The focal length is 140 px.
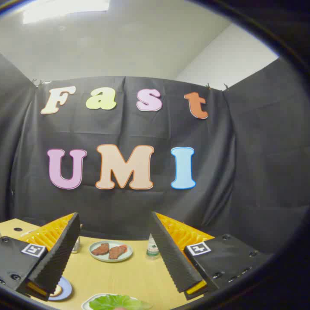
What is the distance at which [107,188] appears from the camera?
0.803 m

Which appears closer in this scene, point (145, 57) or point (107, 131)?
point (107, 131)

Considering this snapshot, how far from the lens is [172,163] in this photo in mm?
906

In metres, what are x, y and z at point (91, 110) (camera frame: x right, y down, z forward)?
(-0.451, -0.394, 0.924)

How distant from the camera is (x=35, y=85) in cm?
90.1

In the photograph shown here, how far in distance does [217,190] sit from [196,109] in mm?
706

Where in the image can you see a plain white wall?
[98, 47]

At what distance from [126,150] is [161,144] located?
231 mm

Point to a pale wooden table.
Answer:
(119, 275)

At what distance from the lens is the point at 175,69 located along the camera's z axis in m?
2.167

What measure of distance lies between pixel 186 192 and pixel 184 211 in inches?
5.46

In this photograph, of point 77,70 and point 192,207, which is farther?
point 77,70

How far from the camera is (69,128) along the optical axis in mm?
865

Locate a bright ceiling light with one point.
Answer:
[63,9]

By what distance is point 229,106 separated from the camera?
3.507ft

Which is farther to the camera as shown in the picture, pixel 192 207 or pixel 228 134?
pixel 228 134

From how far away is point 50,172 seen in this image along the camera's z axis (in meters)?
0.767

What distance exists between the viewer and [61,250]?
0.059 metres

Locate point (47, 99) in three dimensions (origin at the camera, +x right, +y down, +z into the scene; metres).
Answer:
(-0.915, -0.609, 0.902)

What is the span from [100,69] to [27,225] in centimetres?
244.6
